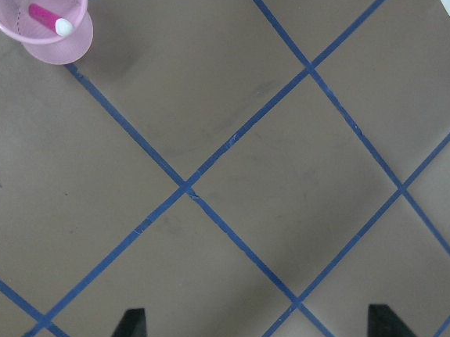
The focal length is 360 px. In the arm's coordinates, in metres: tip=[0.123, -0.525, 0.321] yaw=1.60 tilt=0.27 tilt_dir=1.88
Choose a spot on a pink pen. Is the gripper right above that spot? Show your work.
Pink pen: at (55, 23)
Spot straight below the gripper: (172, 220)
Offset right in the picture ≈ -0.112 m
Offset up in the picture ≈ 0.201 m
Picture right, in the arm's axes = (cos(yaw), sin(yaw)) = (cos(1.60), sin(1.60)) = (-0.029, 1.000)
Picture up, in the arm's axes = (-sin(yaw), cos(yaw)) = (-1.000, -0.029)
Move = offset right × picture right + offset up × picture up = -0.112 × (-0.029, 1.000) + 0.201 × (-1.000, -0.029) = (-0.198, -0.118) m
New position = tip + move = (0.123, -0.525) + (-0.198, -0.118) = (-0.075, -0.643) m
Length of the move = √((-0.198)² + (-0.118)²) = 0.230 m
Lined up (within 0.02 m)? 0.230 ≥ 0.02, so no
